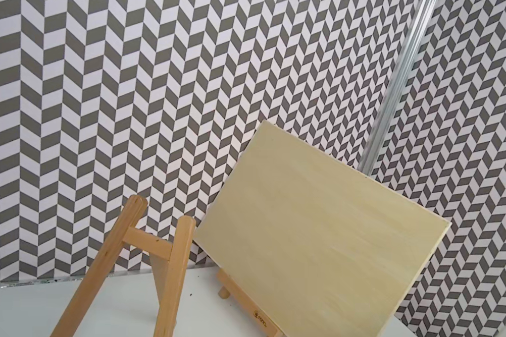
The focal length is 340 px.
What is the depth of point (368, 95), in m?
0.87
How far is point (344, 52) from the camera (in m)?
0.77
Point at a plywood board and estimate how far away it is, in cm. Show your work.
Pixel: (318, 240)
Opposite edges: (219, 193), (397, 307)
Span in the image = sqrt((397 - 219)^2 + (307 - 193)^2) = 211 px
True span: about 35.0 cm
Distance = focal length * true span / span in the image = 340 * 35.0 / 211 = 56.4 cm
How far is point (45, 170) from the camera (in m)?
0.53
